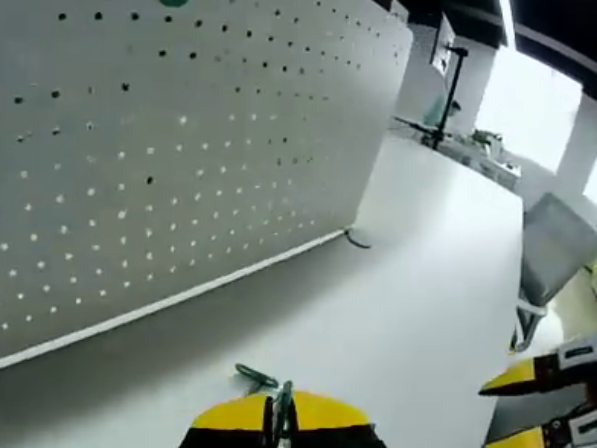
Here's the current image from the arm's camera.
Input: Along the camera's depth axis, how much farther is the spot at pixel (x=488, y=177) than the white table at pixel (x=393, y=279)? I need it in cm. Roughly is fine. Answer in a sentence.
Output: The spot at pixel (x=488, y=177) is farther by 239 centimetres.
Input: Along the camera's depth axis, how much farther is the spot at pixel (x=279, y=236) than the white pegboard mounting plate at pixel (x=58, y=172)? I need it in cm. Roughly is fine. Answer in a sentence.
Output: The spot at pixel (x=279, y=236) is farther by 25 centimetres.
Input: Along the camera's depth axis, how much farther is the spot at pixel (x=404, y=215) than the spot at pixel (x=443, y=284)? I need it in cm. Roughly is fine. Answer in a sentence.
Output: The spot at pixel (x=404, y=215) is farther by 22 centimetres.
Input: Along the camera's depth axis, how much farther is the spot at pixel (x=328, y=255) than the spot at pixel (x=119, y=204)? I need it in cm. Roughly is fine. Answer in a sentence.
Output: The spot at pixel (x=328, y=255) is farther by 27 centimetres.
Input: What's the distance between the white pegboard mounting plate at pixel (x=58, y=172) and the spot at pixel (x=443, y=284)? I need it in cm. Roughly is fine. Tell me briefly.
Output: Close to 56 centimetres.
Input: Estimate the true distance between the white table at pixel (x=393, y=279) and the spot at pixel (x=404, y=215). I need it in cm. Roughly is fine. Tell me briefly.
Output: Best guess: 29 centimetres.
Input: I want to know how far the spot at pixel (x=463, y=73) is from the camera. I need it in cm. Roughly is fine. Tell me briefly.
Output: Somewhere near 456 centimetres.
